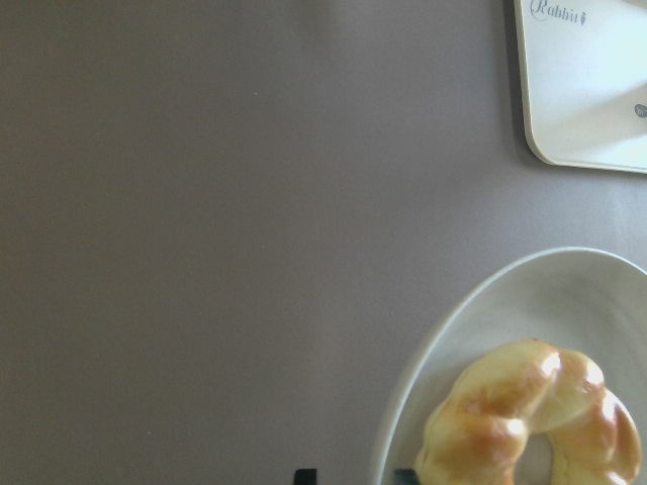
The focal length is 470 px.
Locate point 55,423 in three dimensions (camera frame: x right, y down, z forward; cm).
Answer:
(-16.1, 10.7, 28.0)

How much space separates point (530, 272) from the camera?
176 millimetres

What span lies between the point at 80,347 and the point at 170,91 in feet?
0.588

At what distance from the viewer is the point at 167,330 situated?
0.311 m

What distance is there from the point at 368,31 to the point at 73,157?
0.255 metres

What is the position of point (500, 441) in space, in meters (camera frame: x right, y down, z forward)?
(0.053, 0.059, 0.142)

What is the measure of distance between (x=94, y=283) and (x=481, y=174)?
33.6 cm

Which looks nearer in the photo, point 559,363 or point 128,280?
point 559,363

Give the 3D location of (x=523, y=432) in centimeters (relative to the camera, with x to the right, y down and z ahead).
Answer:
(6.2, 5.9, 14.6)

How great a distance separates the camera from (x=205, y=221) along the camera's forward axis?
329mm

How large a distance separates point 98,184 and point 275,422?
20.2cm

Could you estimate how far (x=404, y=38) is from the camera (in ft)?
1.363

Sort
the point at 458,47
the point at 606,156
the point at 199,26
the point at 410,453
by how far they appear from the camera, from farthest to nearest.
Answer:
the point at 606,156
the point at 458,47
the point at 199,26
the point at 410,453

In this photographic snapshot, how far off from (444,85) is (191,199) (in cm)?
25.3

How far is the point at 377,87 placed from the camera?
1.310 feet

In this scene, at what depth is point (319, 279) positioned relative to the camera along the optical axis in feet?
1.182

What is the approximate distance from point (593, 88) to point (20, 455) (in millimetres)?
605

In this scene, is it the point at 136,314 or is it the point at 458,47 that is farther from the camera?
the point at 458,47

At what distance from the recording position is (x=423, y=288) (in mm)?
399

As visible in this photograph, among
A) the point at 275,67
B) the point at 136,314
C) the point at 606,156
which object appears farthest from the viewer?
the point at 606,156

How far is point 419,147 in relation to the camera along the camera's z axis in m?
0.411

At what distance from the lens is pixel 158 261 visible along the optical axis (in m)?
0.313

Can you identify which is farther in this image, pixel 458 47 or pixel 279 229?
pixel 458 47
